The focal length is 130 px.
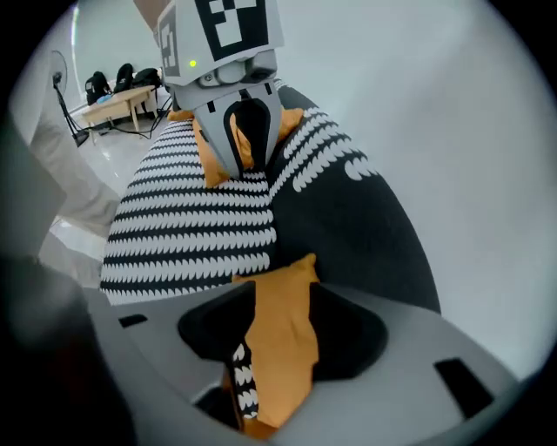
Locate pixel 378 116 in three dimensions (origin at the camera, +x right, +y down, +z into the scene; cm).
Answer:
(20.0, -21.4, 19.4)

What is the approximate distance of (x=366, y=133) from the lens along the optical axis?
0.227 meters

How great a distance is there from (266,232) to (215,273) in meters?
0.179

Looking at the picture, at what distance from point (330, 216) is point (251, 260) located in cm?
22.3

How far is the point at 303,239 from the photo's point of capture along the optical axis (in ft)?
0.932

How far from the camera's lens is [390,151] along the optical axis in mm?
186

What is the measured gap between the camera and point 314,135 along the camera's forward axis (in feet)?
0.972

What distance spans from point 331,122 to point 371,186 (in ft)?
0.723

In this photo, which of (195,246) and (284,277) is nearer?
(284,277)

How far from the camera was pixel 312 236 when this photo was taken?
10.49 inches

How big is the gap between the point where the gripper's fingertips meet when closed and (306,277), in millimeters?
131

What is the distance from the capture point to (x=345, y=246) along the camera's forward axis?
0.209m

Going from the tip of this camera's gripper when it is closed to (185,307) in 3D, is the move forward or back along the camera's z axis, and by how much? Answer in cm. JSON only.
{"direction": "back", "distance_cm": 6.0}

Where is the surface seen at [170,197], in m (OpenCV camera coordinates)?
(-0.333, -0.066, 0.322)

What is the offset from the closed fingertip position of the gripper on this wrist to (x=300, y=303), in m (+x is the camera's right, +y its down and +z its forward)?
(0.038, 0.083, 0.085)

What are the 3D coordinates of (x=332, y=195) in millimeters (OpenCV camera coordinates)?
(97, -47, 244)

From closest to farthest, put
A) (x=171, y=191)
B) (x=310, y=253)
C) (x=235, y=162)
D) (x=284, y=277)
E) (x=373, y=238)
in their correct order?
1. (x=235, y=162)
2. (x=373, y=238)
3. (x=284, y=277)
4. (x=310, y=253)
5. (x=171, y=191)

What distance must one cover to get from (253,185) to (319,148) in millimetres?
267

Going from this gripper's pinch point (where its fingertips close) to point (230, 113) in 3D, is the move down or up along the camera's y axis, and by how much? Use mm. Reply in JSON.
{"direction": "up", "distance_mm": 158}

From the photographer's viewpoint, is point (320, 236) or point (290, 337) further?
point (320, 236)

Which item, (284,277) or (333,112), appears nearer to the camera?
(284,277)

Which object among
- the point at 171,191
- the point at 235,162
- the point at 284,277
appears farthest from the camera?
the point at 171,191

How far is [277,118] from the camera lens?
0.470 feet

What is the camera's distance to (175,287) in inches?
8.99

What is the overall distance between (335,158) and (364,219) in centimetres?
13.6

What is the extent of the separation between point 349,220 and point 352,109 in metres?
0.290

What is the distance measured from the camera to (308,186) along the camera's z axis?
0.295 m
